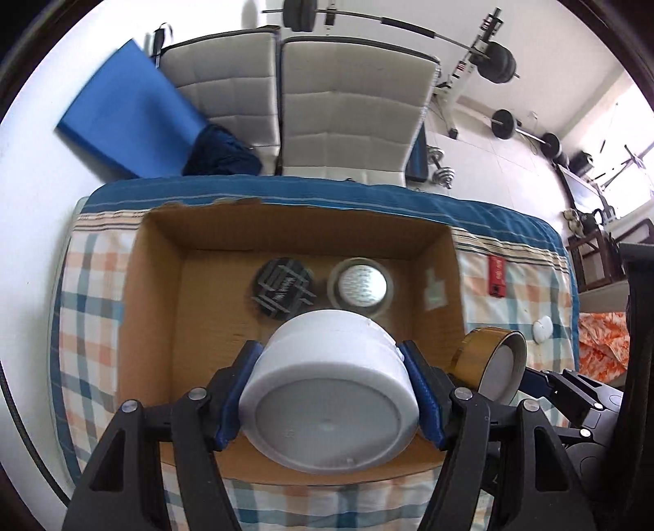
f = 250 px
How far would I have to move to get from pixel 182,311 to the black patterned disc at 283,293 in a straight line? Approx. 14.0 cm.
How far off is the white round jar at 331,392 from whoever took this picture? Approx. 7.3 cm.
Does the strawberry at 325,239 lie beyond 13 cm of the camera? No strawberry in view.
